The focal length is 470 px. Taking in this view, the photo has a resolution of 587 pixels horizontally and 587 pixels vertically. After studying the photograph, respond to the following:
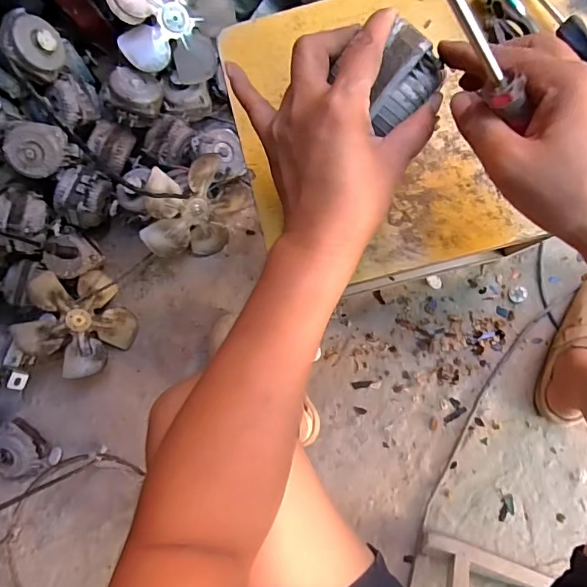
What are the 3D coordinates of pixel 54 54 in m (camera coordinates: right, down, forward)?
(-0.365, -0.367, 0.742)

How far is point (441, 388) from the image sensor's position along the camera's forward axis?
756mm

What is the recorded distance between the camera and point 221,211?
792 mm

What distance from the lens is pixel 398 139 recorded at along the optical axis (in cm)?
28.1

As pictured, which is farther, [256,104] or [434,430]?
[434,430]

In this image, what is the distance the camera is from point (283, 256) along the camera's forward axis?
279 millimetres

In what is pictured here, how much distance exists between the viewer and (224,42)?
0.39 meters

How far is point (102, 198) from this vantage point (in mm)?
785

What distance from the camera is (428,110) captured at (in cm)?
29.3

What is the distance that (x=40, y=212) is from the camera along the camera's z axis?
0.76 metres

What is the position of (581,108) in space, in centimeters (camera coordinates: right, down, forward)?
(14.4, -9.3, 22.5)

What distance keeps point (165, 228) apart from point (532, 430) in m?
0.67

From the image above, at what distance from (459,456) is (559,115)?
63.6cm

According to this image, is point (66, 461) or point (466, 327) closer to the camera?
point (466, 327)

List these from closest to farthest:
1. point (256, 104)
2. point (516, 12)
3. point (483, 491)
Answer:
point (256, 104) < point (516, 12) < point (483, 491)

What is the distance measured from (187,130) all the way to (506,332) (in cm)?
63.2

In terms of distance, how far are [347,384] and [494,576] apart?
14.24 inches

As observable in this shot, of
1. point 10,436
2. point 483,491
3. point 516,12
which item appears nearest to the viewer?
point 516,12

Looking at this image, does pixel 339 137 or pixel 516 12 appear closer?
pixel 339 137

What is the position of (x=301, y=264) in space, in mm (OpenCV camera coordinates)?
(5, -17, 273)

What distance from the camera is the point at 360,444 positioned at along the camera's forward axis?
76.7 centimetres

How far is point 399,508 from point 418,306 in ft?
1.08

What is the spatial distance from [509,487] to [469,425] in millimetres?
112
